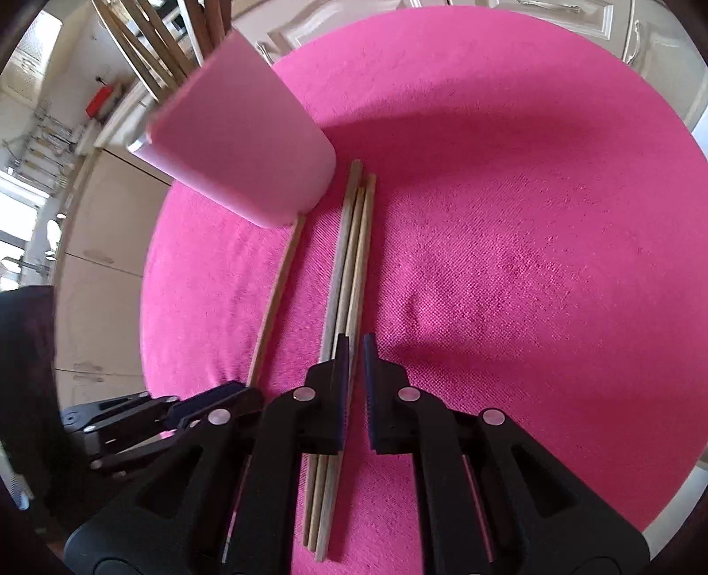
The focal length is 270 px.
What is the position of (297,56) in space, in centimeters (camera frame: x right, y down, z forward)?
(-6.6, -24.2, 22.9)

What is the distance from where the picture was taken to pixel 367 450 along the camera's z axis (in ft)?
0.383

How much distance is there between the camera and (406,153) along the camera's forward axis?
0.483 feet

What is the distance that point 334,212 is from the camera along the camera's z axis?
0.156m

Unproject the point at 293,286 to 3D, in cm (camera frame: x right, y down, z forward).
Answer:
(-3.6, 0.8, 15.5)

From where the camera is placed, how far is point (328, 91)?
0.616 ft

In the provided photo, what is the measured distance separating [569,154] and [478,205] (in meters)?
0.071

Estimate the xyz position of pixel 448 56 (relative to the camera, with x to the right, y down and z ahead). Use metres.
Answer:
(0.072, -0.169, 0.154)

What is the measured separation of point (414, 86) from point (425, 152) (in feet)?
0.213

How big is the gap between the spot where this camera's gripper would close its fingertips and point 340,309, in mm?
22

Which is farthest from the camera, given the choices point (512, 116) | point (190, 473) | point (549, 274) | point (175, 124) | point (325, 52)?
point (325, 52)

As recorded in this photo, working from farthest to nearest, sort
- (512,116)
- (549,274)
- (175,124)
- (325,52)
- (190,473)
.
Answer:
(325,52) → (512,116) → (549,274) → (175,124) → (190,473)

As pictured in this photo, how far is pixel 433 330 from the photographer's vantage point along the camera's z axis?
12.0cm

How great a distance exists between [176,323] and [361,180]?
0.189 meters

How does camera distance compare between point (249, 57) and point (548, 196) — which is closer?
point (249, 57)

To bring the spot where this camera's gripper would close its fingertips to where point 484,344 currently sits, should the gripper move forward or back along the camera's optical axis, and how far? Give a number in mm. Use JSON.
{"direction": "back", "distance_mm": 19}

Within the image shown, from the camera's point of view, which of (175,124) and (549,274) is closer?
(175,124)

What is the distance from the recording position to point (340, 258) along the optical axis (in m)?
0.144

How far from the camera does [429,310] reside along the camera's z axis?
123mm

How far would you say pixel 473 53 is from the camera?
5.76 inches

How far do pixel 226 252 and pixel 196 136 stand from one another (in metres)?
0.110

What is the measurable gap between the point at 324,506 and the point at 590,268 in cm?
18.8

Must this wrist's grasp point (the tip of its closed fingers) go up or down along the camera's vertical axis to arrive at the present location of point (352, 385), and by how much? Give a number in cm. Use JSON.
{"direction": "down", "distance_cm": 1.9}

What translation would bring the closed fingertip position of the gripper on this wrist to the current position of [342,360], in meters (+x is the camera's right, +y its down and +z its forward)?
(-0.006, -0.003, -0.028)

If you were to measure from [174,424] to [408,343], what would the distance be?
134mm

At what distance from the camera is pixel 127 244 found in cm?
79.2
